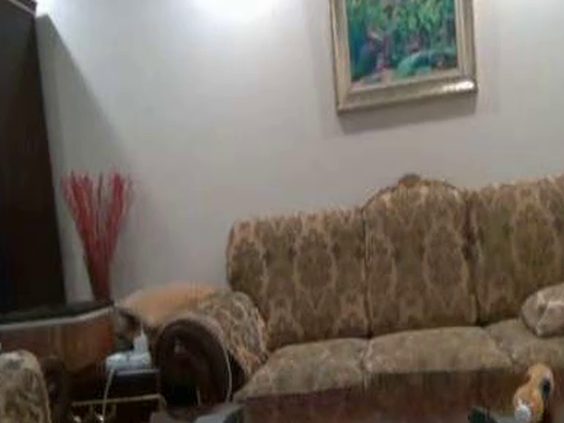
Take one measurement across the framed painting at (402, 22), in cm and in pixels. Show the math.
Actual span ≈ 78.5 cm
Opposite edges: (332, 27), (473, 17)
Span in the image = √((473 - 332)² + (27 - 17)²) = 141 px
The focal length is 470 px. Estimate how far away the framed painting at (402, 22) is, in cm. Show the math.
Distance = focal length × actual span / span in the image = 470 × 78.5 / 141 = 261.7 cm
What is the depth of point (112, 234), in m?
2.784
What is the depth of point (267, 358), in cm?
228.8
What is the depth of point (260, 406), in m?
1.413
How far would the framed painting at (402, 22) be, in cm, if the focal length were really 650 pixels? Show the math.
Distance = focal length × actual span / span in the image = 650 × 78.5 / 141 = 361.9 cm
